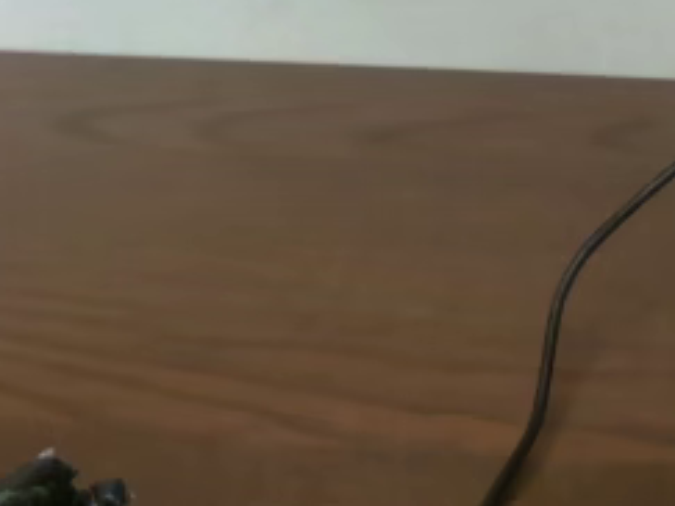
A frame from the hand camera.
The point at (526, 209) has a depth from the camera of 46.2 cm.
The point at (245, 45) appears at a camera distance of 65.7 cm.
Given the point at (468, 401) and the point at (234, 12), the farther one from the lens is the point at (234, 12).
